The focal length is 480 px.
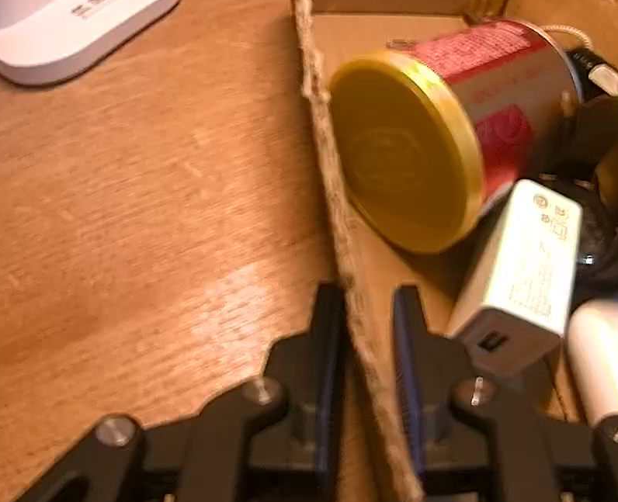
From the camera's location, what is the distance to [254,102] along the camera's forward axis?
172 millimetres

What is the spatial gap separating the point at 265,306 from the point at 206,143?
6.3cm

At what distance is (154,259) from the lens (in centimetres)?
13.6

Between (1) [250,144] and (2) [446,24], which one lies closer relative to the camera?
(1) [250,144]

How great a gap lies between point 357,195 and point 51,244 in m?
0.097

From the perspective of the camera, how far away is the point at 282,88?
177 mm

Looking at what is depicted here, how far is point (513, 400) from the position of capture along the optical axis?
0.075 meters

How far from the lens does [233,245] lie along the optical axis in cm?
14.2

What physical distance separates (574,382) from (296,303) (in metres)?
0.085

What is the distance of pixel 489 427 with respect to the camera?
72 mm

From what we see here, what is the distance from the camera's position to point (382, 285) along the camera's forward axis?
0.446 feet

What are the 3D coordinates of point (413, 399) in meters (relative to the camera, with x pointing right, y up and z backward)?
(0.018, -0.026, -0.080)

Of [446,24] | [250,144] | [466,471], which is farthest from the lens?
[446,24]

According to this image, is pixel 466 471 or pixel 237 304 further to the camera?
pixel 237 304

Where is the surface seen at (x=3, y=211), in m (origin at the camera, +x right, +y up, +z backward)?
(-0.104, 0.009, -0.137)

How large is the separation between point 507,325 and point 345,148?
0.066 meters

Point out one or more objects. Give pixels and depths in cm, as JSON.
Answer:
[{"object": "wooden worktop", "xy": [53, 240], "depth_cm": 13.5}, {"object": "yellow lid", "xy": [443, 140], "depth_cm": 10.3}, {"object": "white charger block", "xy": [521, 279], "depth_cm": 10.4}]

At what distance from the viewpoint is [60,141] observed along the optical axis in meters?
0.154
